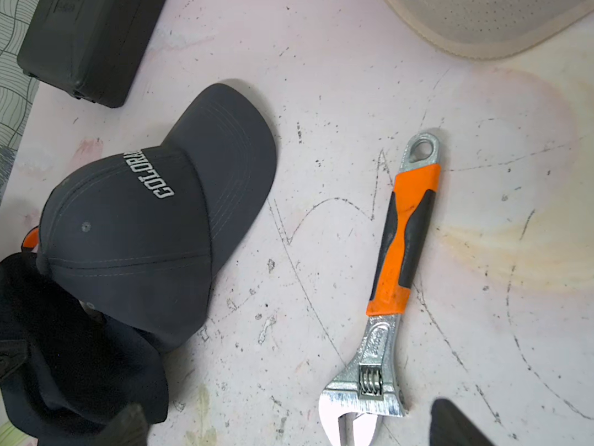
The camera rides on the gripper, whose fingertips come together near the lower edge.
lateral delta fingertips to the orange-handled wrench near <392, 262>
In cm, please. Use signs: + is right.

+7

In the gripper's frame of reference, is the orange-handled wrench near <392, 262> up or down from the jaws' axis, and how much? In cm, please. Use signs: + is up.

-5

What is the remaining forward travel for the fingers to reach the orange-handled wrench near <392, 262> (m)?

0.14

